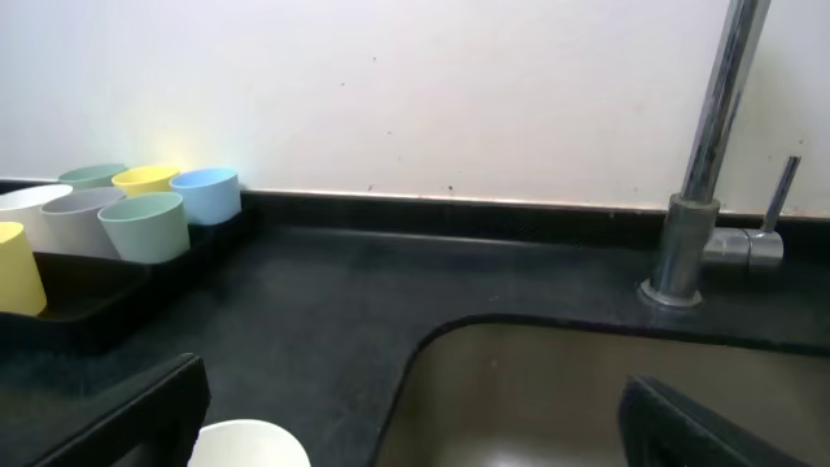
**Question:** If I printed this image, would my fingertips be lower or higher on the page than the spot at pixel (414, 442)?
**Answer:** higher

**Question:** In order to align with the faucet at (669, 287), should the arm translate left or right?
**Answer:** right

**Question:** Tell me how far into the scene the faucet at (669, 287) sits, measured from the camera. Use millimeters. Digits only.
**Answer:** 391

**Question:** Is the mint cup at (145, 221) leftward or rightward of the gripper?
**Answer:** left

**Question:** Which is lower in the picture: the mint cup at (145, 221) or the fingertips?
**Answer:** the fingertips

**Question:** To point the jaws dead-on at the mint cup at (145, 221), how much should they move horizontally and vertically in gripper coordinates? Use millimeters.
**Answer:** left by 266, then down by 104

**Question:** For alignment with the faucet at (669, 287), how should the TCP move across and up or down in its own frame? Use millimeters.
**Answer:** right by 233, then down by 149

